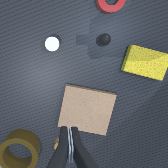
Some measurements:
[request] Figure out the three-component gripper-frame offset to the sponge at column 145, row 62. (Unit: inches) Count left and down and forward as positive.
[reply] [-7.4, -1.3, 9.9]
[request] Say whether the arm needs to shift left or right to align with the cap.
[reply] left
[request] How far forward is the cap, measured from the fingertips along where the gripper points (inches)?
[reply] 10.0
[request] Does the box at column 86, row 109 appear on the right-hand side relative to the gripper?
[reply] Yes
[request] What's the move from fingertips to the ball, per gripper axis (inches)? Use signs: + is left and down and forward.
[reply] [-3.6, -3.3, 10.0]
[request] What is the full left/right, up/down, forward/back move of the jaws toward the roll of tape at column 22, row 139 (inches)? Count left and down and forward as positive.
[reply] [3.9, 6.0, 9.0]
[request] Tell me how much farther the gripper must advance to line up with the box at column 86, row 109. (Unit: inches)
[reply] 10.0
